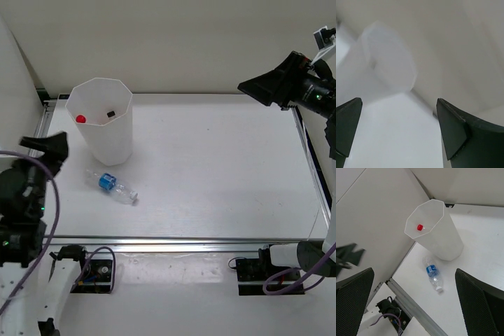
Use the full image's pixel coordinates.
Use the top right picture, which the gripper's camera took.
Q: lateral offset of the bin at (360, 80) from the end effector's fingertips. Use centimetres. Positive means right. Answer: -11
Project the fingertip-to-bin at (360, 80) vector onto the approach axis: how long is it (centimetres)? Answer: 15
